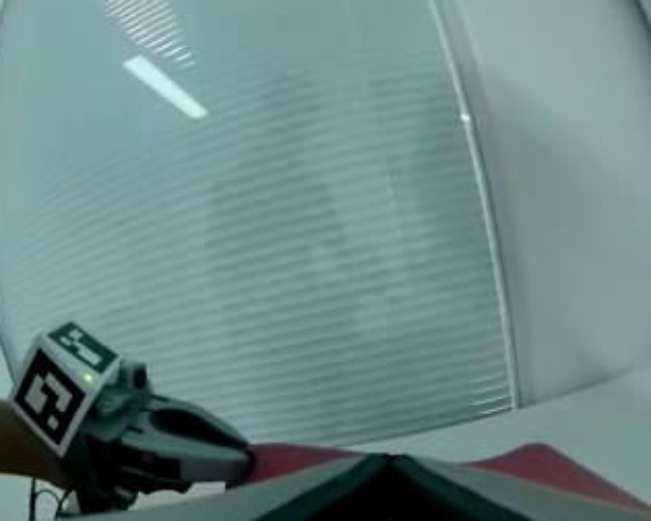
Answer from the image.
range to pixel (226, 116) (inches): 21
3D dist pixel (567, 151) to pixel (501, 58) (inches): 8
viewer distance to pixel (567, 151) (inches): 17
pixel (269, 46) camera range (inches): 21
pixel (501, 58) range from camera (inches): 17
